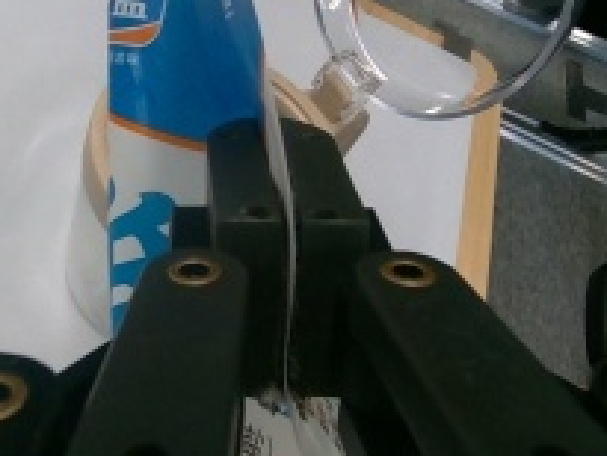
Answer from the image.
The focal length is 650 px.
In camera coordinates, the point at (x=558, y=347) has a depth of one hundred eighteen centimetres.
The camera's distance to the point at (x=341, y=66) comes out to twenty-one centimetres.
In camera coordinates, the point at (x=214, y=362) has a depth of six centimetres.
The straight-line distance between the point at (x=401, y=173) and the point at (x=341, y=66) is fifteen centimetres.
